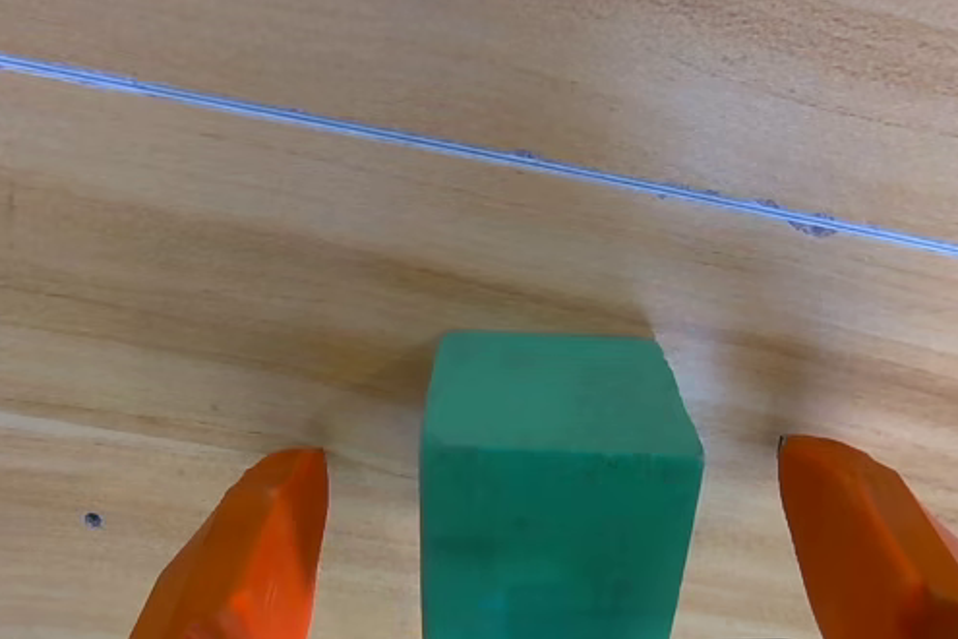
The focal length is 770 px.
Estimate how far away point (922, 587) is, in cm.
9.4
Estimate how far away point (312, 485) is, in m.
0.133
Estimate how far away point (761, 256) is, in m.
0.133
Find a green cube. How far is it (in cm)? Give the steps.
Pixel: (558, 494)
Edges: (421, 491), (697, 500)
Size in the image = sqrt((697 - 421)^2 + (500 - 491)^2) = 276 px
Real size ≈ 3.9 cm
Distance from the camera = focal length * real size / size in the image = 770 * 3.9 / 276 = 10.9 cm
